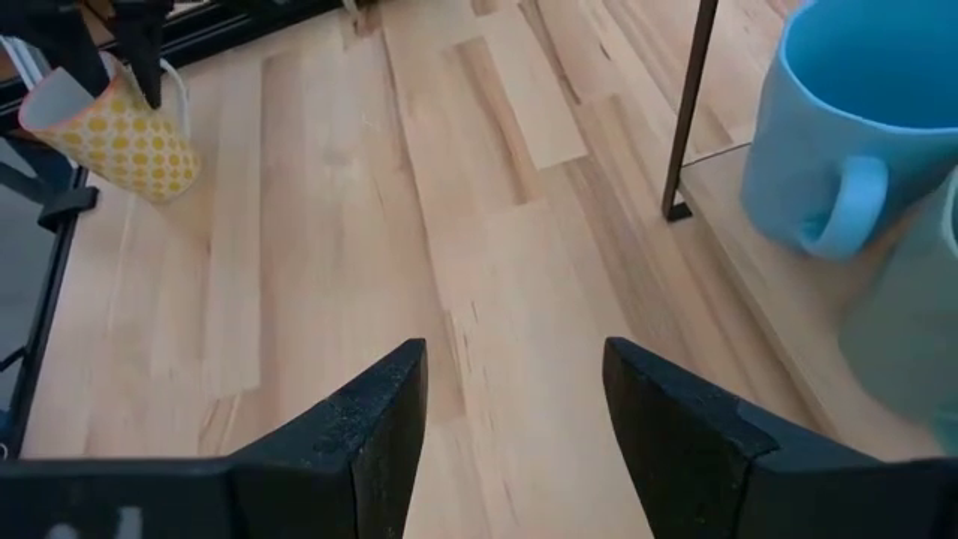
To have a horizontal scan of the image reach the teal mug seen at <900, 327> only after the yellow-dotted mug seen at <108, 132>, should it begin at the left or right edge?
A: right B: left
B
If one sentence says the yellow-dotted mug seen at <108, 132> is not left of centre and another says the yellow-dotted mug seen at <108, 132> is not right of centre, which sentence is correct, the second or the first?
A: the second B: the first
A
The teal mug seen at <900, 327> sits toward which compass direction, west or east, if this photo was taken with the camera level and looking south?
A: east B: west
B
Which half of the photo would you search to find the handle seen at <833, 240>, right or left?
A: left B: right
B
